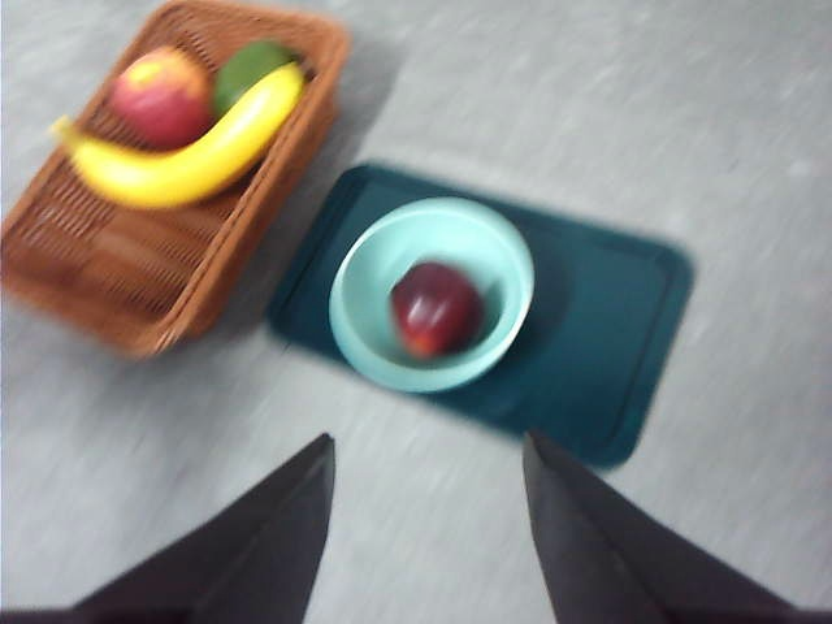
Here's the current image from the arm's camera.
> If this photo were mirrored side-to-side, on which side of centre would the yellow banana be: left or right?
right
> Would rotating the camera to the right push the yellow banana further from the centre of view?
yes
